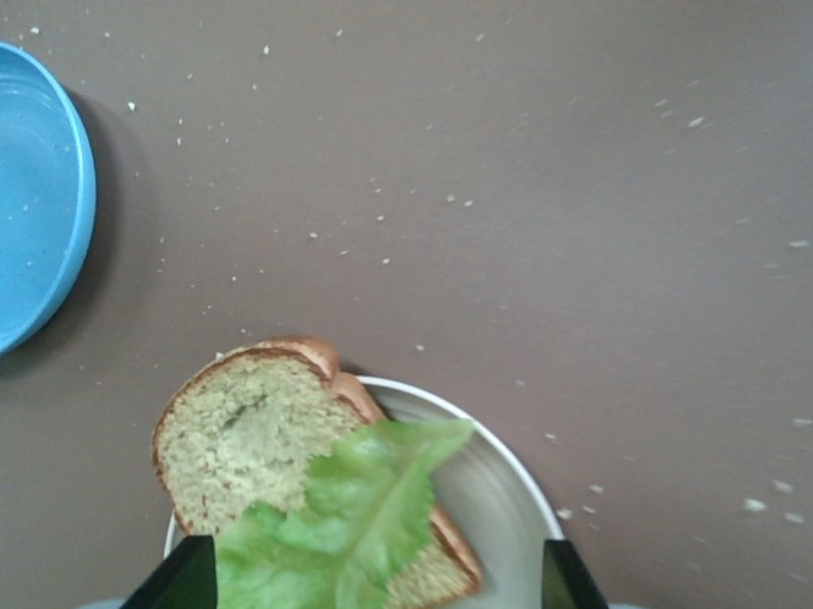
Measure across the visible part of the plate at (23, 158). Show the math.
True span ≈ 16.7 cm
Edge pixels: (25, 52), (25, 338)
Span in pixels = 338 - 52 = 286 px
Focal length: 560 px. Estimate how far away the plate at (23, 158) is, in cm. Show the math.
Depth = focal length · true span / span in pixels = 560 · 16.7 / 286 = 32.7 cm
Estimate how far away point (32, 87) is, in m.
0.332
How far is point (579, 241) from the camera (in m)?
0.247
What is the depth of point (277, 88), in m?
0.300
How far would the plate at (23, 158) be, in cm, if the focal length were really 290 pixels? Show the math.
Depth = focal length · true span / span in pixels = 290 · 16.7 / 286 = 16.9 cm
